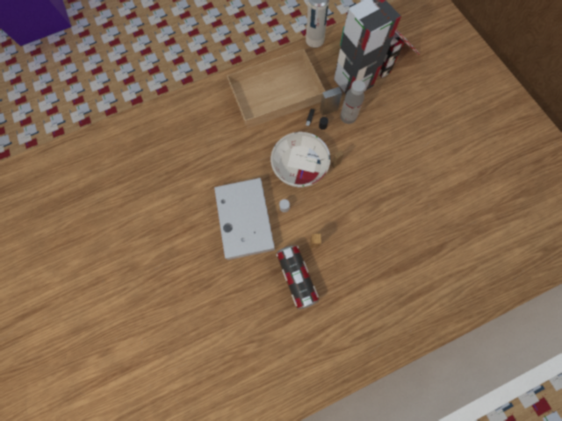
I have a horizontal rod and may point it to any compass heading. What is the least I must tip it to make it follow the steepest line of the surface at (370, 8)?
0 degrees
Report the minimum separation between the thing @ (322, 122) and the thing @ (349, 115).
4 cm
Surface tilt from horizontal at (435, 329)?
0 degrees
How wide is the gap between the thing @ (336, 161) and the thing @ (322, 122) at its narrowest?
9 cm
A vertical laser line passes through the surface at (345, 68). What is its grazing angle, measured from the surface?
0 degrees
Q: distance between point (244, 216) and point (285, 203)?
10 cm
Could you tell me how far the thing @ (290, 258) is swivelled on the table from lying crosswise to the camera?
69 degrees
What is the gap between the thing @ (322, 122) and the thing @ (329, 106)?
2 cm
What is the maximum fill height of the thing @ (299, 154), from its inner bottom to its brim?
4 cm
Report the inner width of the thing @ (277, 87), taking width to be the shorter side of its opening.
15 cm
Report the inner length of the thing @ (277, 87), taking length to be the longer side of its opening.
22 cm
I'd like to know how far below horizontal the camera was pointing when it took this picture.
74 degrees
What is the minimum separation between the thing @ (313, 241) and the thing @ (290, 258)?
3 cm
